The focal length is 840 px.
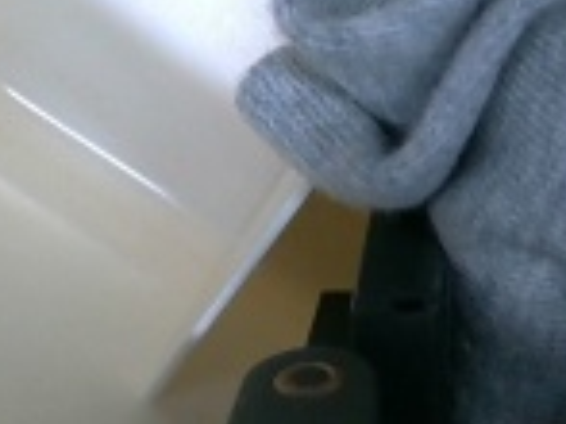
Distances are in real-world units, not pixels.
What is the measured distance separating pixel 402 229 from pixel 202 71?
5.8cm

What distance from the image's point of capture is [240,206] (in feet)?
0.457

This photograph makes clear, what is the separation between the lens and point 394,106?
83 millimetres

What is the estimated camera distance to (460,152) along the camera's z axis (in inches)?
3.19

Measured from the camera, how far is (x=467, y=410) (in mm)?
85

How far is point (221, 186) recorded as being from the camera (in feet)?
0.456

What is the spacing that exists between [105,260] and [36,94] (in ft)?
0.105

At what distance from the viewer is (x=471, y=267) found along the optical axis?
8.2 cm

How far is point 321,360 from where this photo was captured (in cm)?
7.4

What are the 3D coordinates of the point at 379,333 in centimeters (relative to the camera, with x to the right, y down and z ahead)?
(0.9, 1.1, 7.5)

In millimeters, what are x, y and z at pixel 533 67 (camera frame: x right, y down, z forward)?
(23, -13, 75)

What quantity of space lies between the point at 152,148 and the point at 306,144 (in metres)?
0.057

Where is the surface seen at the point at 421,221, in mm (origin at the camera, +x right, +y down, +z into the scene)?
(15, 1, 89)

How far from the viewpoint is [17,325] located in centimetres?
9.6

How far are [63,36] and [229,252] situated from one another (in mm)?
41

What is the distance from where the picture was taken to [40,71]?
0.452 ft
